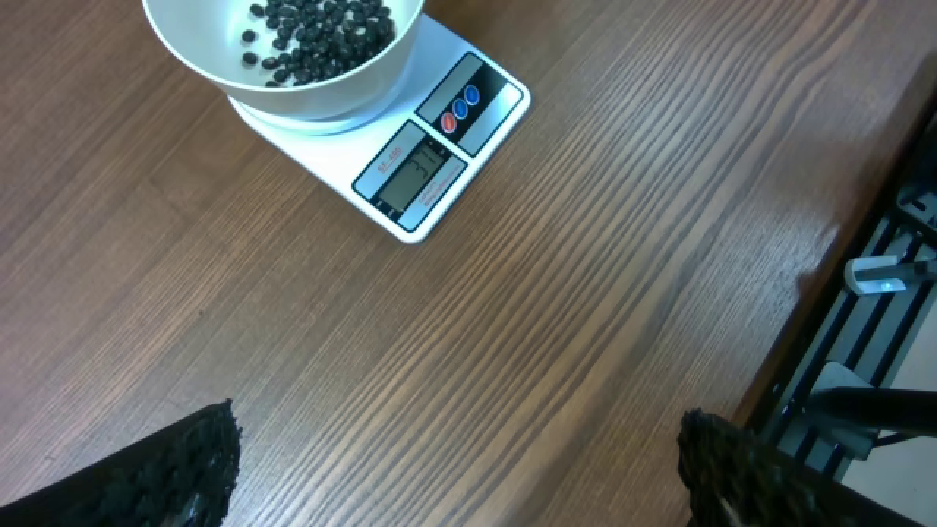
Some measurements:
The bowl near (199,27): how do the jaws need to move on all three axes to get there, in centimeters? left by 18 / up by 8 / forward by 27
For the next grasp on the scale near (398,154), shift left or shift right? left
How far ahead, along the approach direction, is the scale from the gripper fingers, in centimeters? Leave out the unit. 27
